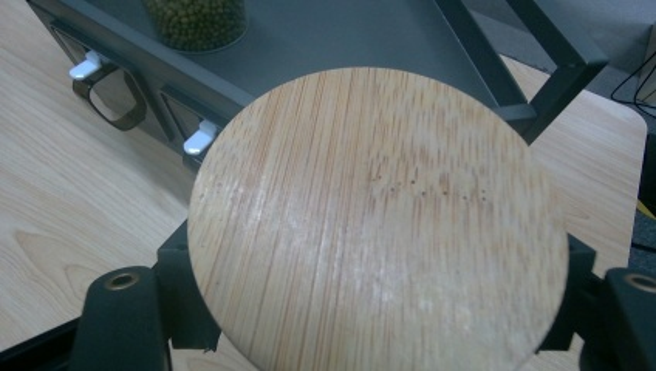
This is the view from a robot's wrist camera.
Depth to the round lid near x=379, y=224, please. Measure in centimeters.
6.2 cm
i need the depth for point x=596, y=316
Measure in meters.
0.072 m
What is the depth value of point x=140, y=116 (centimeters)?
25.2 cm
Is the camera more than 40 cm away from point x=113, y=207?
No
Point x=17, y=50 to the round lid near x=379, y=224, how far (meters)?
0.456 m
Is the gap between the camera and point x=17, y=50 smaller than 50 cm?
Yes
